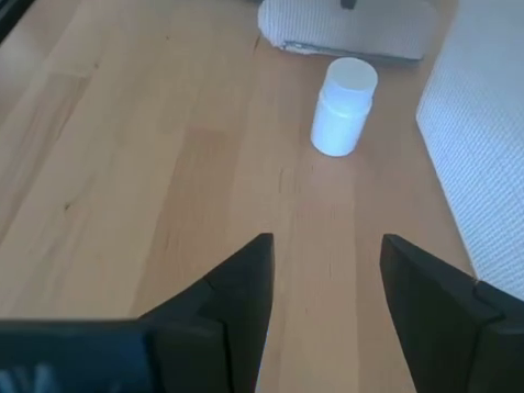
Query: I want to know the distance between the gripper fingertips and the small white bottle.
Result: 16.4 cm
